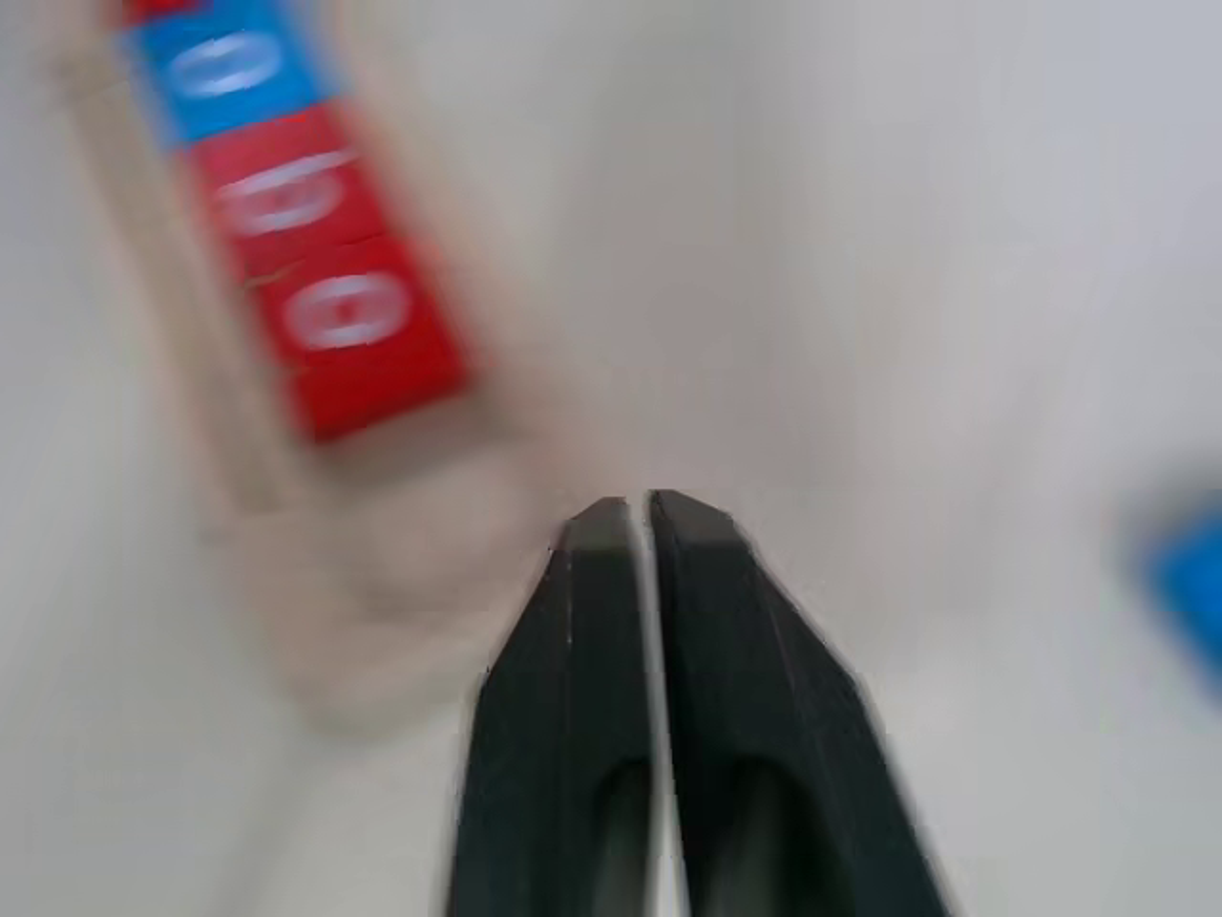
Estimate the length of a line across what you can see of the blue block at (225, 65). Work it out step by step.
Real span: about 2.9 cm
Endpoints: (150, 90), (304, 40)
Span in the image = sqrt((304 - 150)^2 + (90 - 40)^2) = 162 px
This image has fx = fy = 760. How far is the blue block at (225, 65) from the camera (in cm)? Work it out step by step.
Depth = focal length * real span / span in the image = 760 * 2.9 / 162 = 13.6 cm
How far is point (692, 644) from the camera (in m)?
0.07
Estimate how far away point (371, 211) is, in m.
0.13
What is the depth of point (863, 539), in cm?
13.9
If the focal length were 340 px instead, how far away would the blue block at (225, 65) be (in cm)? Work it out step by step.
Depth = focal length * real span / span in the image = 340 * 2.9 / 162 = 6.1 cm
